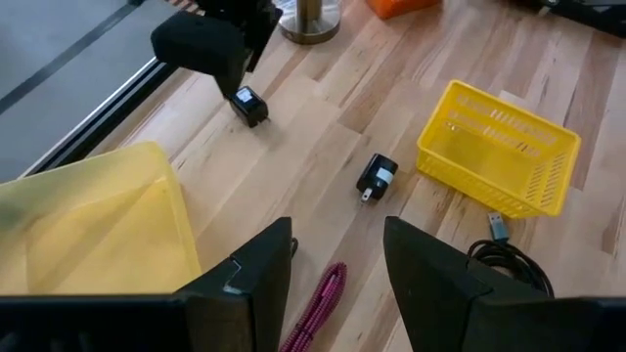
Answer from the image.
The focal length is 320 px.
In the left-right direction, how far is the small yellow bin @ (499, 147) from the fingers? No need to be exact. Don't use digits.
Answer:
right by twenty-three centimetres
How far should the end effector advance along its axis to be level with the small yellow bin? No need to be exact. Don't use digits.
Answer:
thirty-one centimetres
